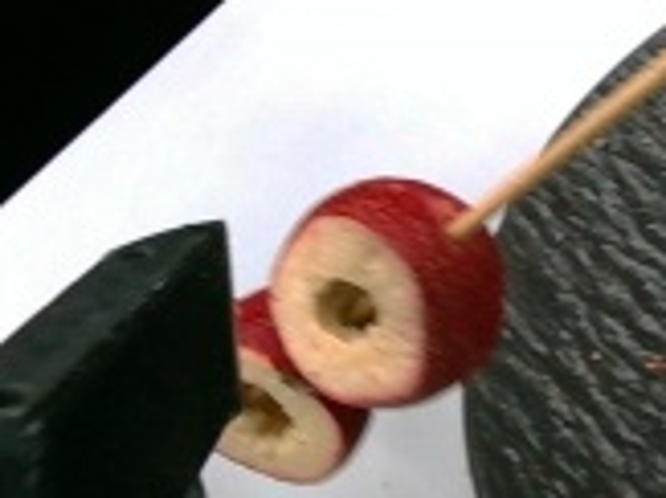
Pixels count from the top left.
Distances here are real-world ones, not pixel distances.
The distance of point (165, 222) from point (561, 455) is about 23.6 cm.
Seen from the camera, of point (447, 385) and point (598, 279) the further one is point (598, 279).
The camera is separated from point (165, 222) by 38.1 cm.
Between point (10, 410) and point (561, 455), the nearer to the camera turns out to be point (10, 410).
